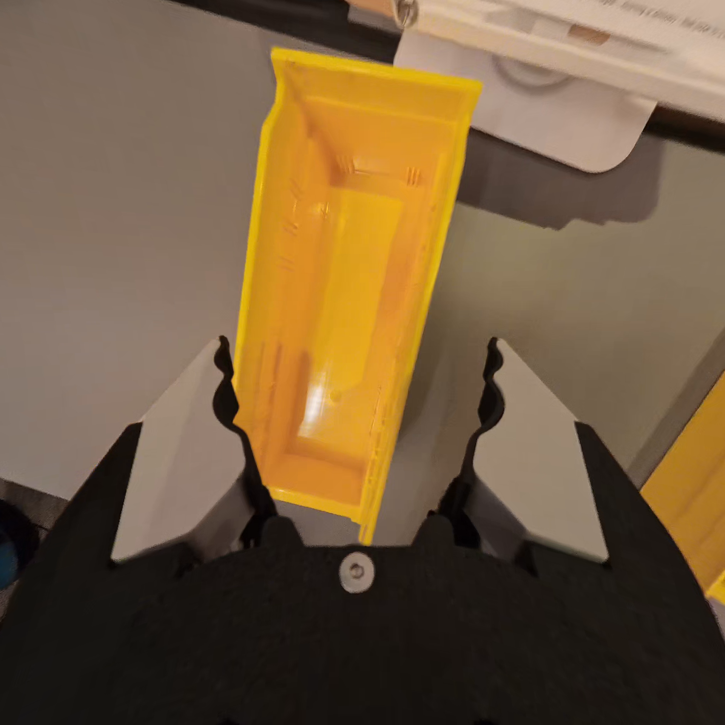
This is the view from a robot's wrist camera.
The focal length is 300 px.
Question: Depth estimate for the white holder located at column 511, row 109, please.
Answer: 27.3 centimetres

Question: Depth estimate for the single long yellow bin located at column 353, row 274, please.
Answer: 28.2 centimetres

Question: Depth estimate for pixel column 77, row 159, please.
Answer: 32.2 centimetres

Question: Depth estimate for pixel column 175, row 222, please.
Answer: 32.5 centimetres

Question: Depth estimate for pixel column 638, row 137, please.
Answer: 26.9 centimetres

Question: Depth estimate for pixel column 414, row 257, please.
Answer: 25.8 centimetres

